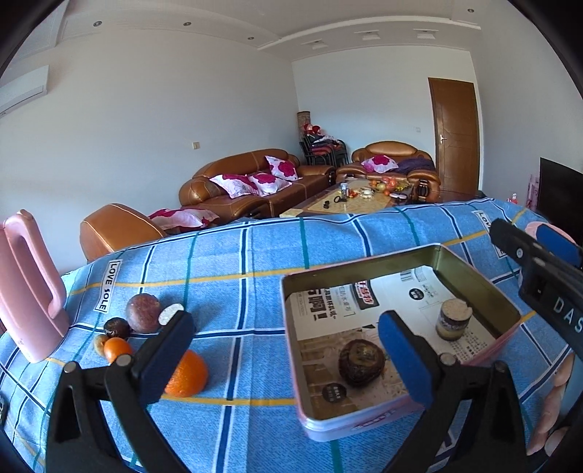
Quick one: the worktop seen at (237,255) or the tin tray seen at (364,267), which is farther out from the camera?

the worktop

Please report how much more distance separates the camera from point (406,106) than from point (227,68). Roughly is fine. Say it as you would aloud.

fifty-two centimetres

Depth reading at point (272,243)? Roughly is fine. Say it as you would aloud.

twenty-nine centimetres

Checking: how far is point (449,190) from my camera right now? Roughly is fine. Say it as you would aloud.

three hundred fifteen centimetres

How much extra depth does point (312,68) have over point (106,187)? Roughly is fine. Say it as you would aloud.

one hundred seventy-eight centimetres

